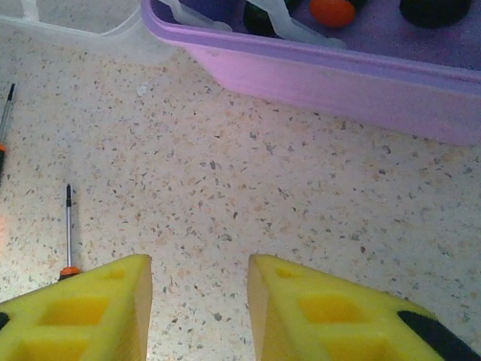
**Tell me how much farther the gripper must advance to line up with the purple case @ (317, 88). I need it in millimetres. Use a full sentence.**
Along the gripper's pointing direction, the purple case @ (317, 88) lies ahead of the fingertips by 73 millimetres.

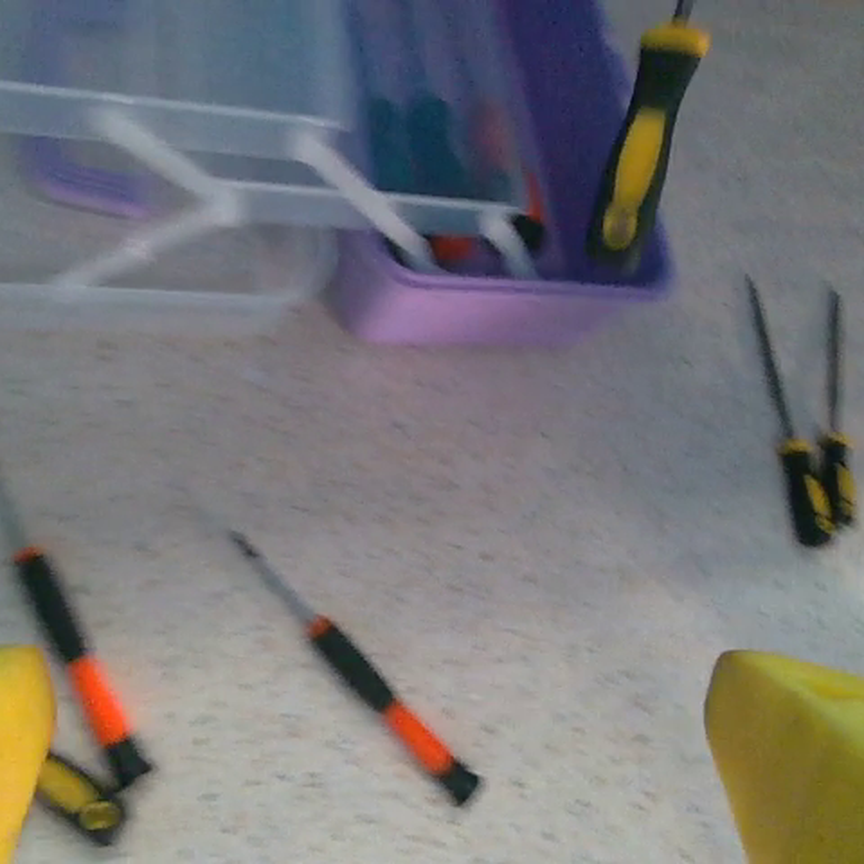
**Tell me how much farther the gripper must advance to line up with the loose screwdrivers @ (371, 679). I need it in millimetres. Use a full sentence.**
Along the gripper's pointing direction, the loose screwdrivers @ (371, 679) lies ahead of the fingertips by 140 millimetres.

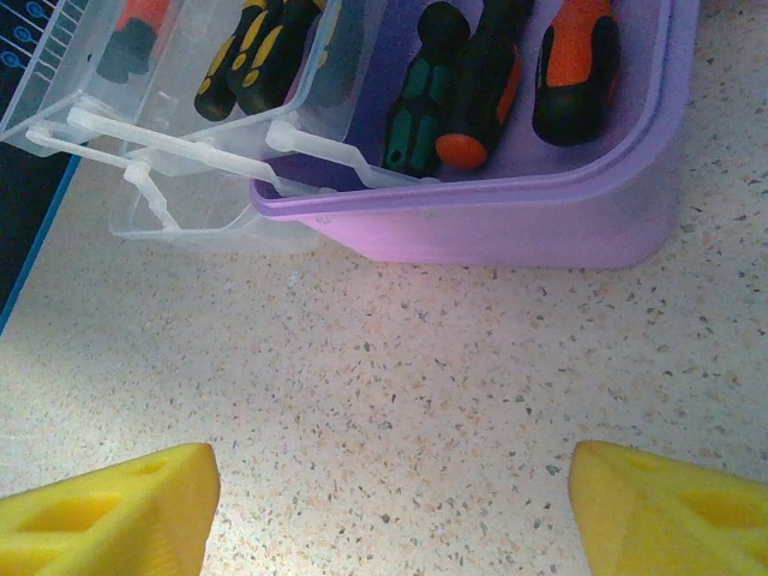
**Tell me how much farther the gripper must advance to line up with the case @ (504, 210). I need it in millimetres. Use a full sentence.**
Along the gripper's pointing direction, the case @ (504, 210) lies ahead of the fingertips by 55 millimetres.

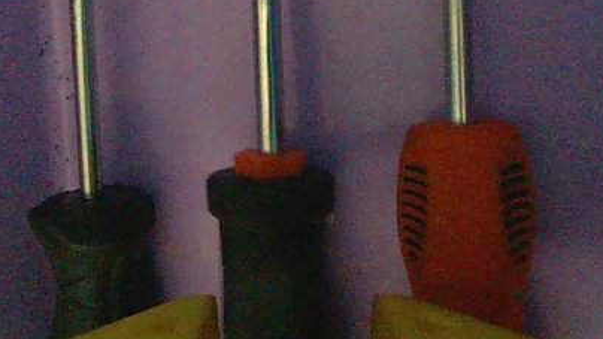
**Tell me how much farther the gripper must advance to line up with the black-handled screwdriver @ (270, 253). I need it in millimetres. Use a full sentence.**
Along the gripper's pointing direction, the black-handled screwdriver @ (270, 253) lies ahead of the fingertips by 11 millimetres.

